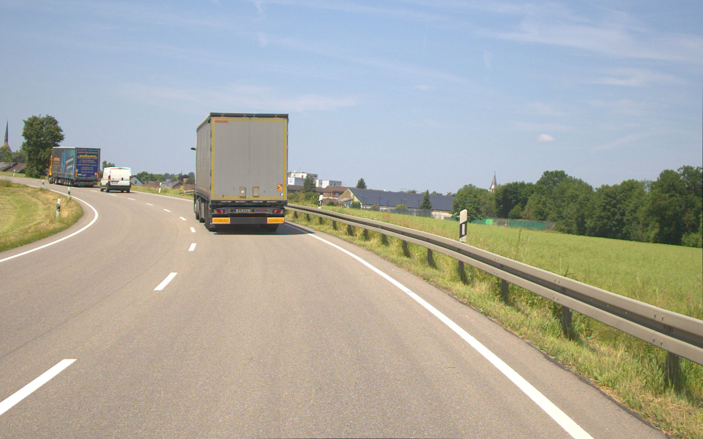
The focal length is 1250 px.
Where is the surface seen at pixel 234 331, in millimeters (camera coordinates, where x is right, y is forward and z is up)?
(-1257, 13786, -1269)

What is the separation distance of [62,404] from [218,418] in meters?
1.30

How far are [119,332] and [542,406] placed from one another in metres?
5.99

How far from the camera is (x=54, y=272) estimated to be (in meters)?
22.8

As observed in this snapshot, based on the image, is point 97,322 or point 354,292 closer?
point 97,322

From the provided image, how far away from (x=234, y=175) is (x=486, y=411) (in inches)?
1255

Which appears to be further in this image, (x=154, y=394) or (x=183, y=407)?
(x=154, y=394)

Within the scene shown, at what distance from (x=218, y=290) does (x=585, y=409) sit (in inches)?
422

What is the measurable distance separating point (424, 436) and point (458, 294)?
10600mm

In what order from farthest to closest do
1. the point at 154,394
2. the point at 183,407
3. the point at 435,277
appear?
the point at 435,277 > the point at 154,394 > the point at 183,407

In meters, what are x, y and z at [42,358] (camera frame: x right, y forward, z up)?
(-2.81, 11.51, -1.31)

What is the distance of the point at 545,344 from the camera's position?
13.1 metres

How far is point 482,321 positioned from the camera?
14.9 meters

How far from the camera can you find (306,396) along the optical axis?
30.7 feet

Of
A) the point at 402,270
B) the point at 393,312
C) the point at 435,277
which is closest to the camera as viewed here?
the point at 393,312

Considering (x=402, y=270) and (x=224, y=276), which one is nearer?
(x=224, y=276)

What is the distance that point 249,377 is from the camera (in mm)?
10373

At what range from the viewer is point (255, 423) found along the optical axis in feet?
27.2

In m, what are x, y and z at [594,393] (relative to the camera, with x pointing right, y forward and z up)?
(1.88, 9.62, -1.36)

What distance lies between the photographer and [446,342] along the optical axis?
42.4 feet

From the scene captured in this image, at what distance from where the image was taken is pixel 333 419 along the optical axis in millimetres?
8461

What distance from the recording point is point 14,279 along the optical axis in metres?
21.2

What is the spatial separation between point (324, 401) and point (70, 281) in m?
12.4
